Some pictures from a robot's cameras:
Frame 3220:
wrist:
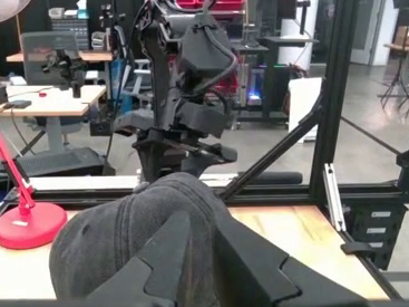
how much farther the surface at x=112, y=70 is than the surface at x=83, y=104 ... 5.9 feet
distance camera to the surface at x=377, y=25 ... 17.4 feet
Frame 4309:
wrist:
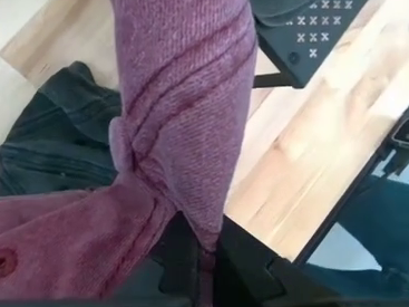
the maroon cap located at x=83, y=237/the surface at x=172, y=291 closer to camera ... the surface at x=172, y=291
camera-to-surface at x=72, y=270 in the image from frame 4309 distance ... 0.4 feet
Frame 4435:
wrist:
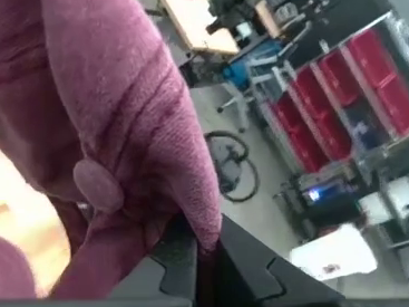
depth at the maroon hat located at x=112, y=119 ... 0.3 feet
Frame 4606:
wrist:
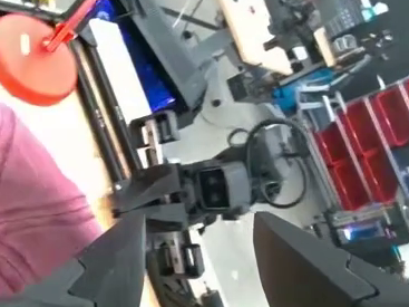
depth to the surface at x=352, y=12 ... 11.8 feet
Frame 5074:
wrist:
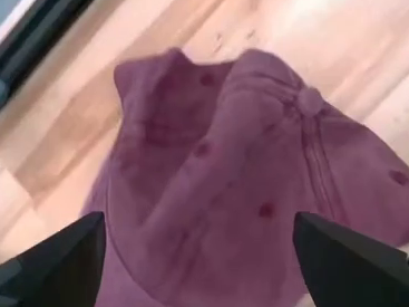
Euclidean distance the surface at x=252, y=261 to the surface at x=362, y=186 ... 0.2 feet
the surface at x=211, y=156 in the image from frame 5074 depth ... 0.6 feet
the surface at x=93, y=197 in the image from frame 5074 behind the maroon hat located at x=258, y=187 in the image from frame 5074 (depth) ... 0.1 feet
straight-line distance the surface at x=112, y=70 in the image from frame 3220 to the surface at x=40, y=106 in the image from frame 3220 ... 6.5 feet
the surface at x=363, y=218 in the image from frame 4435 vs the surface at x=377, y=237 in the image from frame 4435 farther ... the surface at x=377, y=237 in the image from frame 4435
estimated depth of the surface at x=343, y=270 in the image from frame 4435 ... 10.4 feet
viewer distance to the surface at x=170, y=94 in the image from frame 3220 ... 1.7 feet
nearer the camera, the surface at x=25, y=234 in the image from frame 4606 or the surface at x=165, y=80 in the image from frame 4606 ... the surface at x=25, y=234 in the image from frame 4606
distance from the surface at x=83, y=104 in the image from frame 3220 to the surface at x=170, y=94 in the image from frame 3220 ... 5.4 feet
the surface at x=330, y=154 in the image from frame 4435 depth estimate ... 12.6 feet
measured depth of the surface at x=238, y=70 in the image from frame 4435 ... 11.5 feet
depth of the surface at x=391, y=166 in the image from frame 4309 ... 1.8 feet
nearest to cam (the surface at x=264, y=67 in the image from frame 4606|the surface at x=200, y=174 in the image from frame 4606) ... the surface at x=200, y=174 in the image from frame 4606
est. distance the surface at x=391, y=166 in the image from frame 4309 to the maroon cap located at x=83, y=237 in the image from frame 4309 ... 1.7 feet
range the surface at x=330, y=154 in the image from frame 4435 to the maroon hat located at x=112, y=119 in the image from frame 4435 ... 13.0 feet
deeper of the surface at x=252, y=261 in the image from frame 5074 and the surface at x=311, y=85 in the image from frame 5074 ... the surface at x=311, y=85 in the image from frame 5074
